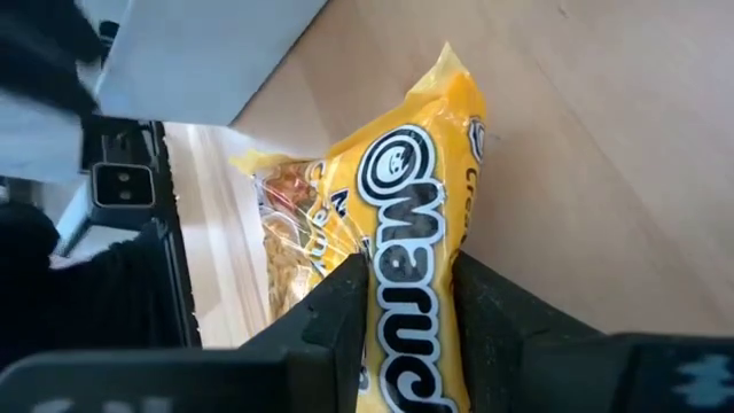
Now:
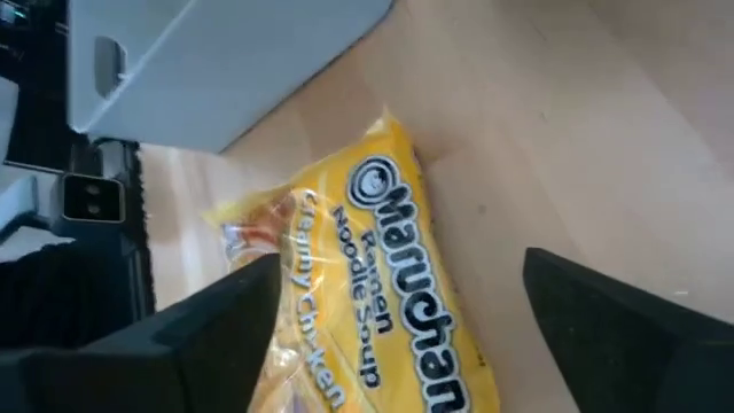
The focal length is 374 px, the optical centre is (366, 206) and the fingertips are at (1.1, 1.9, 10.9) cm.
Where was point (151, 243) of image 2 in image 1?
[182, 226]
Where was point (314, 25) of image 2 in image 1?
out of view
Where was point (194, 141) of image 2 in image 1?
[203, 113]
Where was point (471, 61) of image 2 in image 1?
out of view
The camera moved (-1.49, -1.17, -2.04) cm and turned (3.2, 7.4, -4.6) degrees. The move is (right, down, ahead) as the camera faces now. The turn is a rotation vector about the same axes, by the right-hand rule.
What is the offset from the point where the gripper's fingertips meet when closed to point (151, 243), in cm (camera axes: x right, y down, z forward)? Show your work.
In image 1: (182, 226)
Lens distortion: small
With the camera's turn undone = (182, 226) rotated by (-3.2, -7.4, 4.6) degrees = (115, 231)
Shift in x = 115 - 151 = -36 px
Pixels from centre = 115 - 366 = -251 px
Depth = (focal length * move right - pixels from centre * move ahead) / shift = (374 * (-1.49) - (-251) * (-2.04)) / (-36) = (-557.26 - 512.04) / (-36) = -1069.3 / (-36) = 29.7 cm
Right of the camera = (x - centre x) * depth / focal length = (151 - 366) * 29.7 / 374 = -17.1 cm
Down from the camera = (y - centre y) * depth / focal length = (243 - 206) * 29.7 / 374 = 2.9 cm
Offset = (right, down, depth) - fingertips = (-17.1, 2.9, 29.7) - (1.1, 1.9, 10.9) = (-18.2, 1.0, 18.8) cm
Would closing now pinch that exact spot? no
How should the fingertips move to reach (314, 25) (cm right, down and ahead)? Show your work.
In image 1: out of view, so can't triangulate
Estimated depth ≈ 18.5 cm
Right of the camera = (x - centre x) * depth / focal length = (314 - 366) * 18.5 / 374 = -2.6 cm
Down from the camera = (y - centre y) * depth / focal length = (25 - 206) * 18.5 / 374 = -9.0 cm
Offset = (right, down, depth) - fingertips = (-2.6, -9.0, 18.5) - (1.1, 1.9, 10.9) = (-3.7, -10.9, 7.6) cm
Would closing now pinch that exact spot? no
